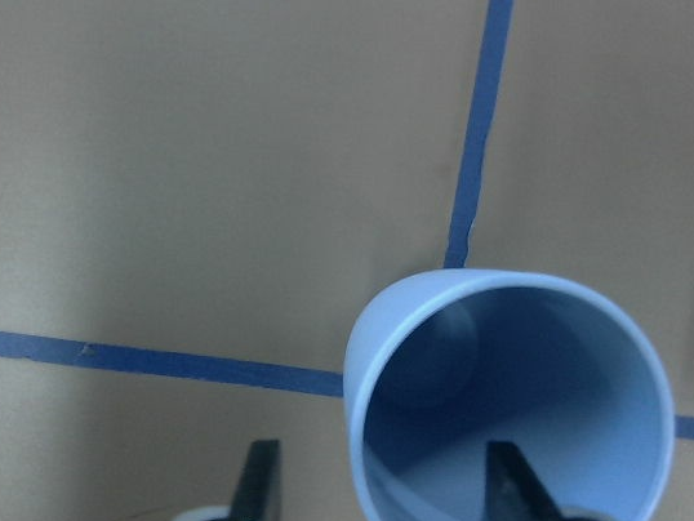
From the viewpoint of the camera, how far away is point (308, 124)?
0.235 meters

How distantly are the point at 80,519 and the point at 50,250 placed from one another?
0.354 ft

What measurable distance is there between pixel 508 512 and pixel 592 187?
0.157 m

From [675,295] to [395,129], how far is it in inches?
5.49

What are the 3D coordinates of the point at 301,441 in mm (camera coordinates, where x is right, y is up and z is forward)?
(-19, -74, 244)

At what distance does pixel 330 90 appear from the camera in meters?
0.235

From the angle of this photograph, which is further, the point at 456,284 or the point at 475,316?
the point at 475,316

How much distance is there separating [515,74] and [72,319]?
201mm

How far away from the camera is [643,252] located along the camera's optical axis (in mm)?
254

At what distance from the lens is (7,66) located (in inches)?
8.71

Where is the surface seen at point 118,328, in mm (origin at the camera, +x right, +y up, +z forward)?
(-90, -27, 233)

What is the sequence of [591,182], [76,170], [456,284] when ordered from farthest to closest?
[591,182]
[76,170]
[456,284]

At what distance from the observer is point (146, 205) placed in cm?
23.0

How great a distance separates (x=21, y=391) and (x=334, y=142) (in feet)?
0.514

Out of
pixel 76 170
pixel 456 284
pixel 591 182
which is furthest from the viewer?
pixel 591 182

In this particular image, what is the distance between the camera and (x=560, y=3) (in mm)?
241

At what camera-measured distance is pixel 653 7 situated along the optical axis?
0.246m

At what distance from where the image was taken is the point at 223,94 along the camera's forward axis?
230 millimetres

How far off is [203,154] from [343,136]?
0.182ft

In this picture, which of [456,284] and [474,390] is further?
[474,390]

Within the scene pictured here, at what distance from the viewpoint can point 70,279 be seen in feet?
0.753

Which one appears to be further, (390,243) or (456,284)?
(390,243)

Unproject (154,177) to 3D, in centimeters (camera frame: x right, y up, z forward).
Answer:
(-7.5, 3.2, 23.0)
